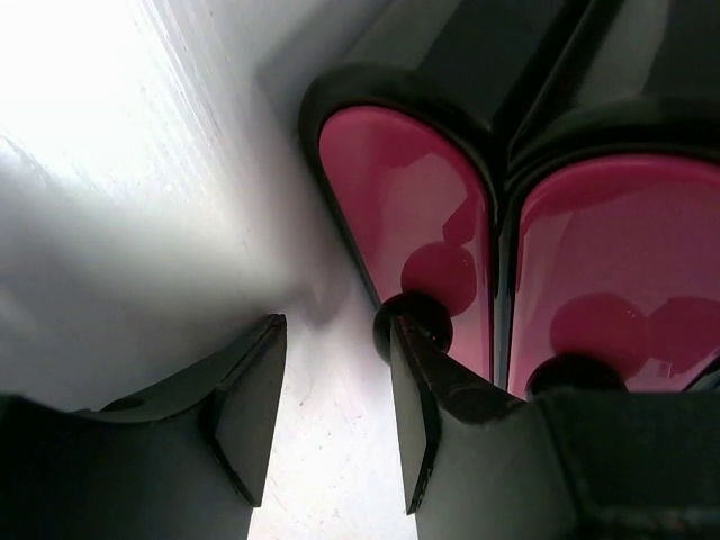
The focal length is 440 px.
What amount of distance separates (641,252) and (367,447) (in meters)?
0.226

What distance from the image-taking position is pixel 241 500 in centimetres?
8.9

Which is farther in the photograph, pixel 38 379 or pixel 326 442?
pixel 326 442

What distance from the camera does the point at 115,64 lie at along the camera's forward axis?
0.085 metres

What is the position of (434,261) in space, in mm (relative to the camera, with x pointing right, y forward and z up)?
(25, 131, 4)

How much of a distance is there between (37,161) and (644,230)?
0.115 metres

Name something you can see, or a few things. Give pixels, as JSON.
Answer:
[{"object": "black knob", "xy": [414, 318]}]

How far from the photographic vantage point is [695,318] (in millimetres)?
97

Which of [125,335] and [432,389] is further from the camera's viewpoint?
[125,335]

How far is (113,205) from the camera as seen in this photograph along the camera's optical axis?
0.306 feet

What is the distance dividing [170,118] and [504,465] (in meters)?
0.094

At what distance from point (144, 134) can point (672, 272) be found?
0.115 metres

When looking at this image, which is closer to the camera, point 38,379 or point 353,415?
point 38,379

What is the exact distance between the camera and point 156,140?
0.097 metres

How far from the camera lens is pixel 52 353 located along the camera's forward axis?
0.303 feet

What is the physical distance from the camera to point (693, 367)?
0.108 metres

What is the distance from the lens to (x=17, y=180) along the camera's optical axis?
77mm

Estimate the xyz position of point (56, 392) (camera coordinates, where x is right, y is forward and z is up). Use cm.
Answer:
(-6.4, 9.6, -2.6)
